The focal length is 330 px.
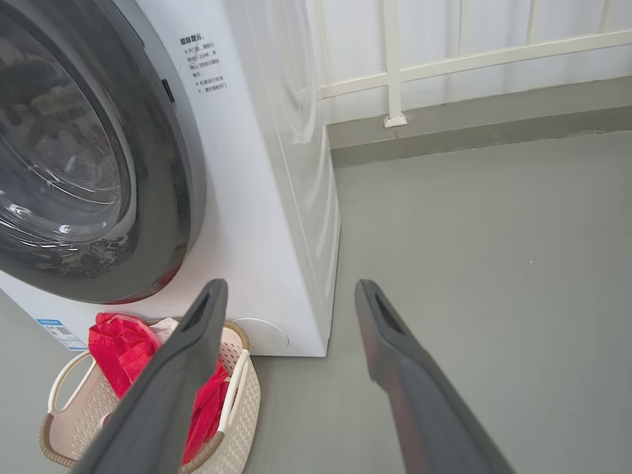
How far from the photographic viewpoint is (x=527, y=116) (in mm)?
1127

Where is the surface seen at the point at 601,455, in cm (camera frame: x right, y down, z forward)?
(37.0, 28.2, 41.6)

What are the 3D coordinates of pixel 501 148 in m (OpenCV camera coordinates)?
(0.617, -0.293, 1.170)

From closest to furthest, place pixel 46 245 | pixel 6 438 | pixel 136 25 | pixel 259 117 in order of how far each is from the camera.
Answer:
pixel 136 25 < pixel 259 117 < pixel 46 245 < pixel 6 438

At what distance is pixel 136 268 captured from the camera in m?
0.407

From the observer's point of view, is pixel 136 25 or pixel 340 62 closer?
pixel 136 25

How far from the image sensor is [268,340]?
1.811 ft

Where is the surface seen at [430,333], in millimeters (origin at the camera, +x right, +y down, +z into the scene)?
(211, 180, 612)

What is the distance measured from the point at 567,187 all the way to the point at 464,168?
0.277 m

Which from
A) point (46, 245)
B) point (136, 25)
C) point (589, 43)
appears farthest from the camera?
point (589, 43)

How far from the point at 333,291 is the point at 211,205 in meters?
0.389

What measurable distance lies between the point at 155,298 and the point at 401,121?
1.087m

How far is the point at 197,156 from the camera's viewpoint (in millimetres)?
339

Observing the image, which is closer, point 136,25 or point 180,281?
point 136,25

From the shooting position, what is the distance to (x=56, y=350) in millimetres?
737

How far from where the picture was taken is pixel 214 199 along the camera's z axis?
0.389m

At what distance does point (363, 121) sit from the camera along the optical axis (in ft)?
4.499

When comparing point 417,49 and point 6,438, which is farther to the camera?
point 417,49

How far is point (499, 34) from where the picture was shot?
1165 mm

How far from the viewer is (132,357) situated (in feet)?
1.612

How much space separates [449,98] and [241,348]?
1280 mm

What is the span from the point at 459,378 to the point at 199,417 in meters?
0.415

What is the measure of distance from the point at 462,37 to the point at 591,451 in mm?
1207
